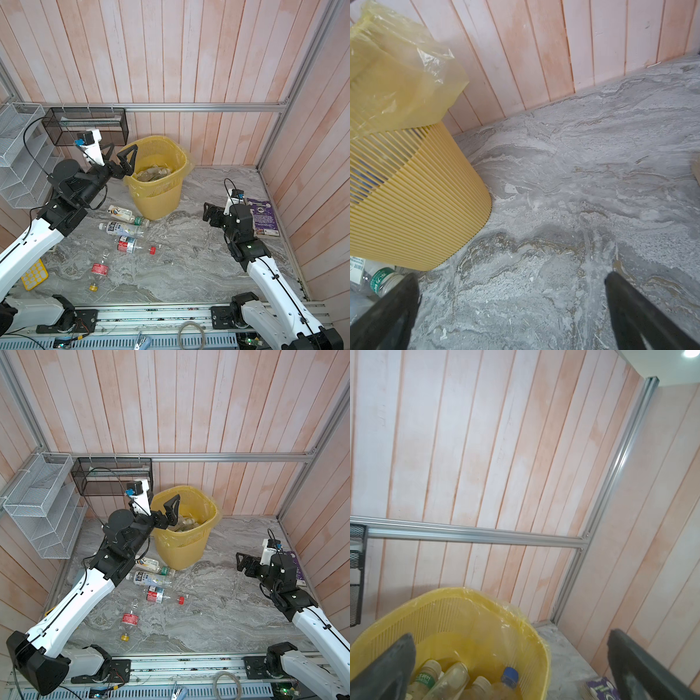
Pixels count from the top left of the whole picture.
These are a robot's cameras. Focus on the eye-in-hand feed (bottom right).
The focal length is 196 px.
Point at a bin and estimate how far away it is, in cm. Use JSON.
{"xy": [455, 613], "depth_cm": 41.7}
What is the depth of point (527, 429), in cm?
54.0
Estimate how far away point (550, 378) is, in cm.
52.1
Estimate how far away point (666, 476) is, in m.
0.633
